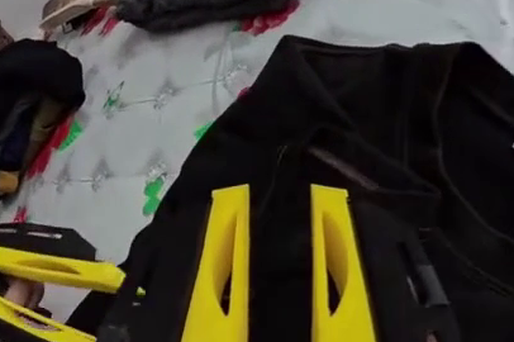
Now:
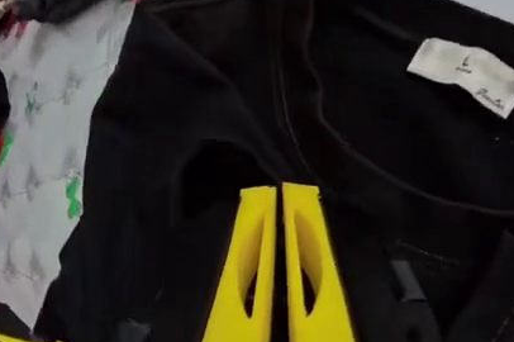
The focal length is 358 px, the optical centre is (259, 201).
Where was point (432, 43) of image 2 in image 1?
out of view
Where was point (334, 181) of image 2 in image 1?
[444, 223]
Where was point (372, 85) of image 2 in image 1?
[475, 151]
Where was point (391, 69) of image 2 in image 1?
[491, 141]
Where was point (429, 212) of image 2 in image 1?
out of view
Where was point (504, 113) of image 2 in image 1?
out of view
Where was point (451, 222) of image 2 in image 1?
out of view
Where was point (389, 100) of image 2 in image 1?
[495, 167]
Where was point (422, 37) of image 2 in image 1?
out of view
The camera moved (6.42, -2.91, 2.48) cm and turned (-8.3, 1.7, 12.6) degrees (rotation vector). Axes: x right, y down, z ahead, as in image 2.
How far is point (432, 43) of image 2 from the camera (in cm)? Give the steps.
Match in image 1: out of view, so can't triangulate
Depth: about 14.9 cm
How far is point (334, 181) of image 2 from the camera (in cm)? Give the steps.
Match in image 1: (444, 223)
Lens distortion: too large to triangulate
Depth: about 17.2 cm
